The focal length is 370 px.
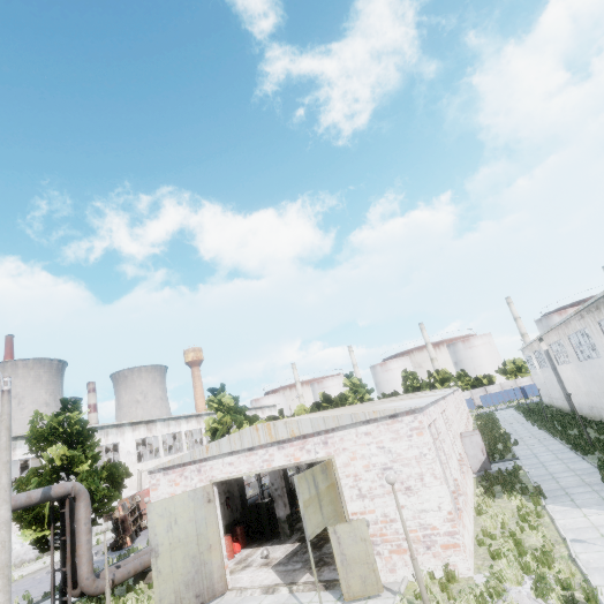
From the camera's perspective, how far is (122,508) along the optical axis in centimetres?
2751

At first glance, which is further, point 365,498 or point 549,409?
point 549,409

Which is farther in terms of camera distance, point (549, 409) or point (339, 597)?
point (549, 409)

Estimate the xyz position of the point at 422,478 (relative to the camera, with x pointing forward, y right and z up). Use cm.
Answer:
(1242, 397, -590)

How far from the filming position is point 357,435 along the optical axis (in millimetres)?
13528

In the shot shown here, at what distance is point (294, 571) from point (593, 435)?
23.9 meters

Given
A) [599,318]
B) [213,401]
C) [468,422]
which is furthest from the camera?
[468,422]

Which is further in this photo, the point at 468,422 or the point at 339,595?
the point at 468,422

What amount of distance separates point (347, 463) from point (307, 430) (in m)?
1.85

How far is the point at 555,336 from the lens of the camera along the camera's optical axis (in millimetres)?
33376

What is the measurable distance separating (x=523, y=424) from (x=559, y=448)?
16.0m

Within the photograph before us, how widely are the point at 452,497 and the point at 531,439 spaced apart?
21.0 m

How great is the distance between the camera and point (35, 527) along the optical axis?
15884mm

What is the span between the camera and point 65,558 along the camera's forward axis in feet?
50.6

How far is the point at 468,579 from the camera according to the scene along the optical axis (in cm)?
1128

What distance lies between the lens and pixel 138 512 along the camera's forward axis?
104 ft

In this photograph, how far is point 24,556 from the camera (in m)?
29.1

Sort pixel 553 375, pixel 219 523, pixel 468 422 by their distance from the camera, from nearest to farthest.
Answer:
1. pixel 219 523
2. pixel 553 375
3. pixel 468 422

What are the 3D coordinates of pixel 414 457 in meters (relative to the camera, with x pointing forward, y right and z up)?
(12.64, 3.77, -5.28)

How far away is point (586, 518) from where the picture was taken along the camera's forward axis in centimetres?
1354

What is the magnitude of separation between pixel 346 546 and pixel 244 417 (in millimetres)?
19961

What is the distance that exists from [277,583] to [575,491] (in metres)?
13.2

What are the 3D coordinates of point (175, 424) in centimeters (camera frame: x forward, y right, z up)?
(4794, -1654, -1615)
